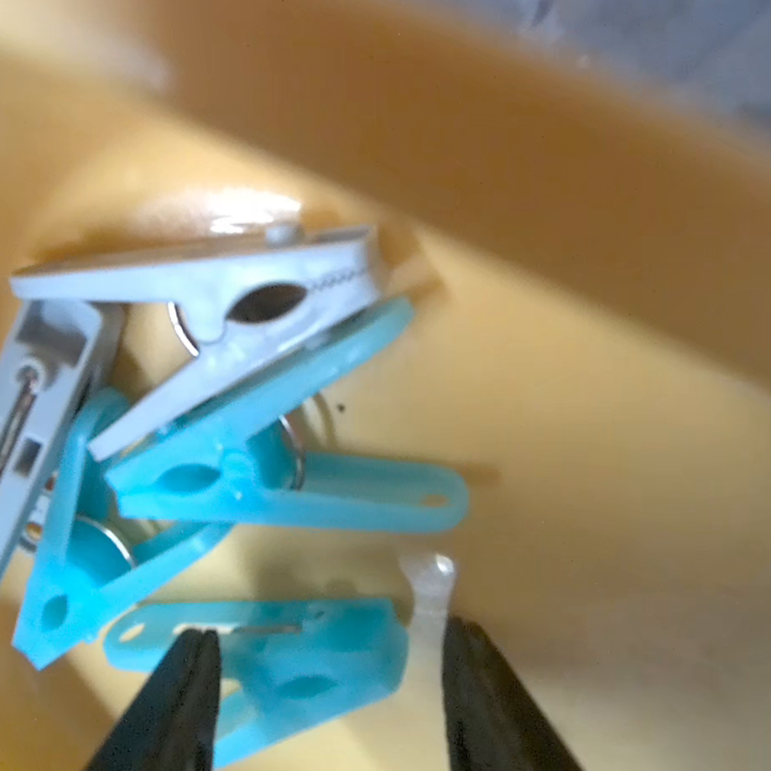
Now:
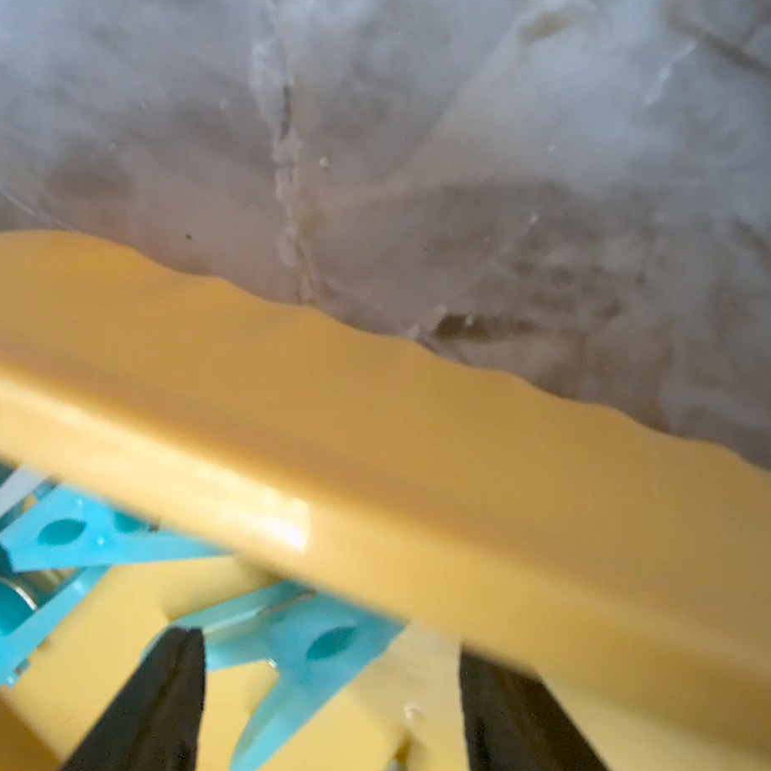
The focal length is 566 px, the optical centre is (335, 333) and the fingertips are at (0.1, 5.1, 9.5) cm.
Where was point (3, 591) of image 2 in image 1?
[95, 536]
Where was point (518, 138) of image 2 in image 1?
out of view
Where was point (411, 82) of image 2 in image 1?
out of view
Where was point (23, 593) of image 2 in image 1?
[116, 541]
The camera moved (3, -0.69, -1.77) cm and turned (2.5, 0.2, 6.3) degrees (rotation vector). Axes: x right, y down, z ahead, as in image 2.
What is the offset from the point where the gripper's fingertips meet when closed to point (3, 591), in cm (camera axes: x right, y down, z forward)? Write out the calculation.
In image 1: (95, 536)
Lens distortion: small
Corrected for the turn = (95, 536) rotated by (-2.5, -0.2, -6.3) degrees = (114, 591)
Shift in x = 114 - 3 = 111 px
Pixels from centre = 114 - 335 = -221 px
Depth = (focal length * move right - pixels from centre * move ahead) / shift = (566 * 3 - (-221) * (-1.77)) / 111 = (1698 - 391.17) / 111 = 1306.83 / 111 = 11.8 cm
Right of the camera ~ -6.9 cm
Down from the camera ~ 5.0 cm
Offset = (right, down, depth) - fingertips = (-6.9, 5.0, 11.8) - (0.1, 5.1, 9.5) = (-7.0, -0.1, 2.3) cm
If I closed now, would that point be between the fingertips? no
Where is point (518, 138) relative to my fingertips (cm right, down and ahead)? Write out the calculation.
In image 1: out of view, so can't triangulate
Depth ~ 8.5 cm
Right of the camera ~ 2.7 cm
Down from the camera ~ -2.7 cm
Offset = (right, down, depth) - fingertips = (2.7, -2.7, 8.5) - (0.1, 5.1, 9.5) = (2.6, -7.8, -1.0) cm
If I closed now, would that point be between the fingertips? no
